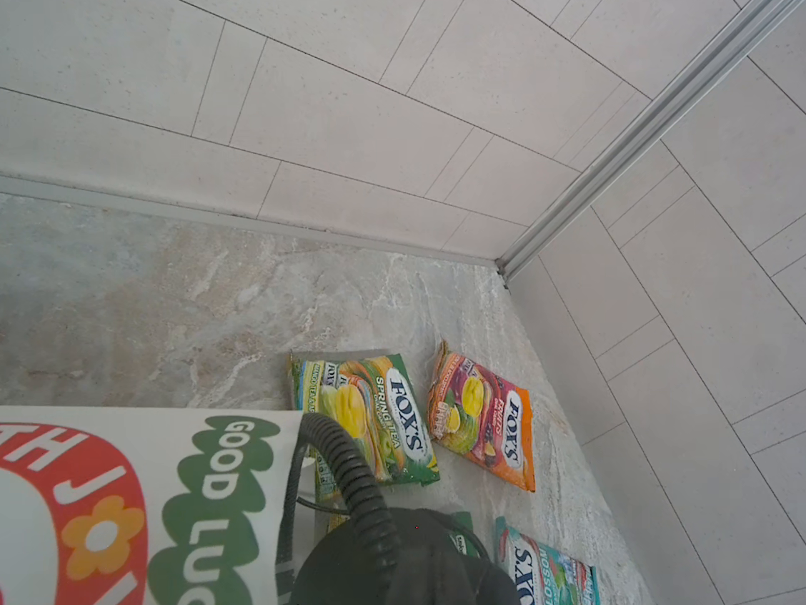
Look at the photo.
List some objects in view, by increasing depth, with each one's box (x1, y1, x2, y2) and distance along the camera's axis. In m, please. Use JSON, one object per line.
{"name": "green candy bag", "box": [289, 353, 439, 500], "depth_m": 0.486}
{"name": "orange candy bag", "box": [429, 342, 535, 492], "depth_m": 0.556}

